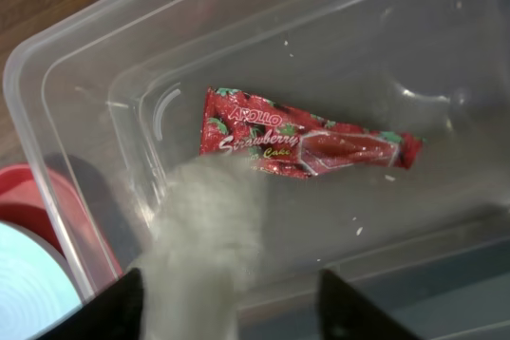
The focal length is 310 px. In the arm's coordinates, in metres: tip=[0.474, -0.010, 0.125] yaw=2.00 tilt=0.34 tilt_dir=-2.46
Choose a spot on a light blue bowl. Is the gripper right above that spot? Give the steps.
Light blue bowl: at (2, 290)
Going straight down, the gripper lands at: (246, 202)
Gap right in the picture ≈ -0.200 m
Gap up in the picture ≈ -0.081 m
Picture right, in the arm's axes = (cos(yaw), sin(yaw)) = (cos(2.00), sin(2.00)) = (-0.416, 0.909)
Picture up, in the arm's axes = (-sin(yaw), cos(yaw)) = (-0.909, -0.416)
Move = gap right × picture right + gap up × picture up = -0.200 × (-0.416, 0.909) + (-0.081) × (-0.909, -0.416) = (0.157, -0.148) m
Goal = tip + move = (0.474, -0.010) + (0.157, -0.148) = (0.631, -0.158) m
Distance to move = √(0.157² + (-0.148)²) = 0.216 m
Lined up (within 0.02 m)? 0.216 ≥ 0.02, so no
